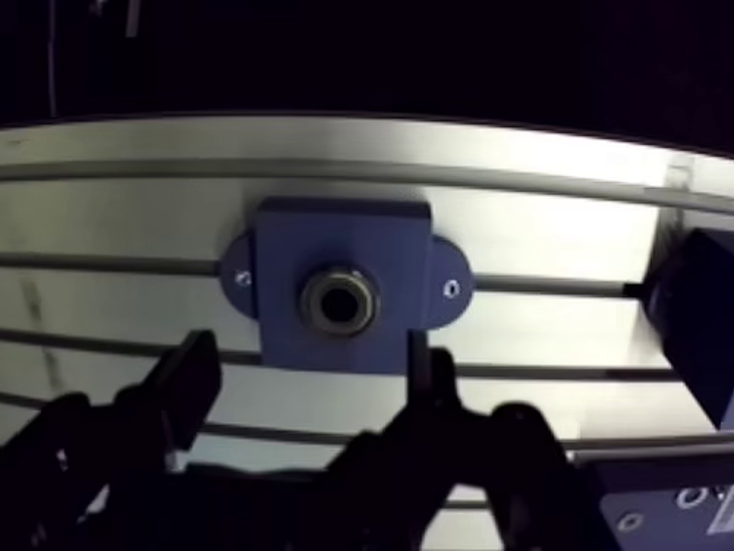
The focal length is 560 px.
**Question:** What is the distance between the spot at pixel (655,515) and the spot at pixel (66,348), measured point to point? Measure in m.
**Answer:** Just about 0.388 m.

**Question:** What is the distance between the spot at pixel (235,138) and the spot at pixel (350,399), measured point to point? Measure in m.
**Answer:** Just about 0.146 m.

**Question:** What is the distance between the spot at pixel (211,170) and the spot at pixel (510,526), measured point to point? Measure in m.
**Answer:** Just about 0.210 m.

